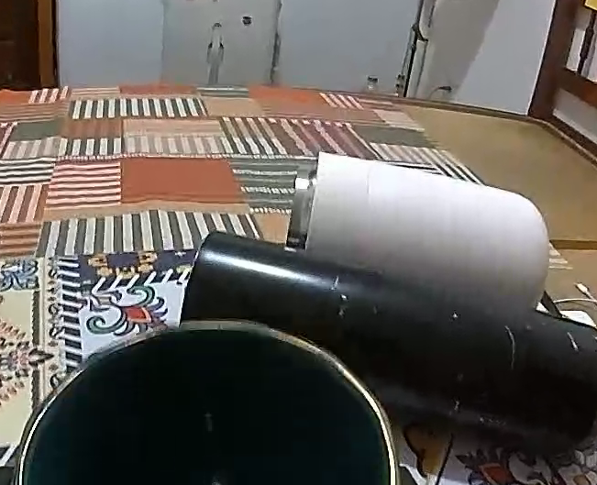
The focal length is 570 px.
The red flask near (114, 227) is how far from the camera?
Can't see any red flask.
Is the surface at (192, 292) further back in the scene than the surface at (214, 436)? Reply YES or NO.
YES.
Can you see a black flask? Reply YES or NO.
YES.
Find the dark green cup. Give the pixel, then the depth in centimeters.
(205, 481), 13.5cm
How far away from the viewer does the white flask near (425, 223) sit?
27.1cm.
